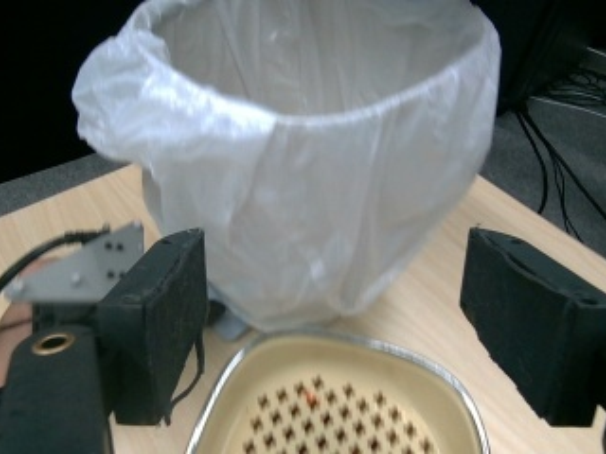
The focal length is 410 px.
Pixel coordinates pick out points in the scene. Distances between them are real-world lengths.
1. Between point (436,413) and point (0,144), how far is it?
139.3 centimeters
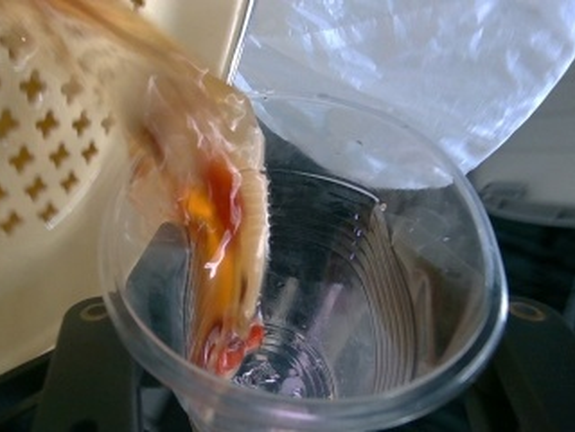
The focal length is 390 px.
2. Between point (99,357) and point (570,173), how far is it?
33.1 centimeters
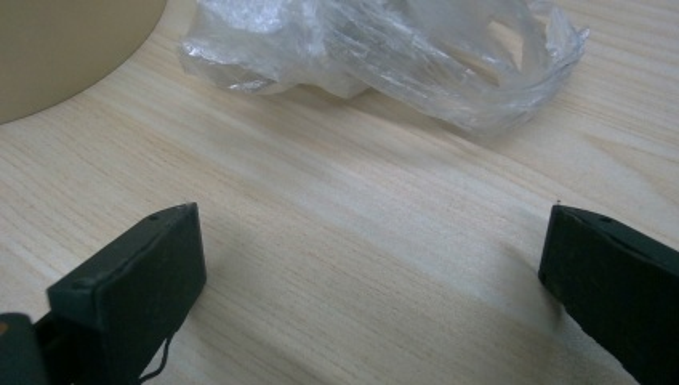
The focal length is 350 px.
3. Between point (498,262) and point (353,193), how far is it?
4.7 centimeters
